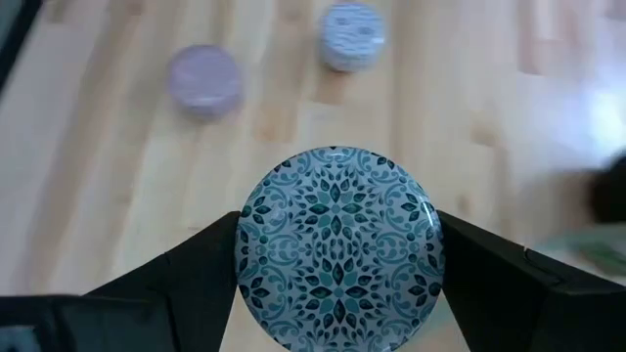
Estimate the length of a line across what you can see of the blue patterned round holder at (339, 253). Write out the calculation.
Real span: about 5.8 cm
Edge pixels: (236, 249), (442, 249)
Span in pixels = 442 - 236 = 206 px
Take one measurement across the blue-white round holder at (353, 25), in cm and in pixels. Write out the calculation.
Real span: about 6.2 cm
Edge pixels: (320, 34), (385, 40)
Span in pixels = sqrt((385 - 320)^2 + (40 - 34)^2) = 65 px
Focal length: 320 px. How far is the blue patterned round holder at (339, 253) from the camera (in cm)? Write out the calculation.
Distance from the camera = focal length * real span / span in pixels = 320 * 5.8 / 206 = 9.0 cm
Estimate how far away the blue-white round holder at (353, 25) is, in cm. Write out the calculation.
Distance from the camera = focal length * real span / span in pixels = 320 * 6.2 / 65 = 30.5 cm
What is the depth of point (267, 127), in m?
0.31
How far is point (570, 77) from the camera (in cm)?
35.9
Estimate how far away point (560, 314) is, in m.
0.06
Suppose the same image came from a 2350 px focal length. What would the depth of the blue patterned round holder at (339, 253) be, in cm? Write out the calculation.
Distance from the camera = focal length * real span / span in pixels = 2350 * 5.8 / 206 = 66.2 cm
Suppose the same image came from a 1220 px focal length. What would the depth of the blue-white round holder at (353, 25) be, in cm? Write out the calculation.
Distance from the camera = focal length * real span / span in pixels = 1220 * 6.2 / 65 = 116.4 cm
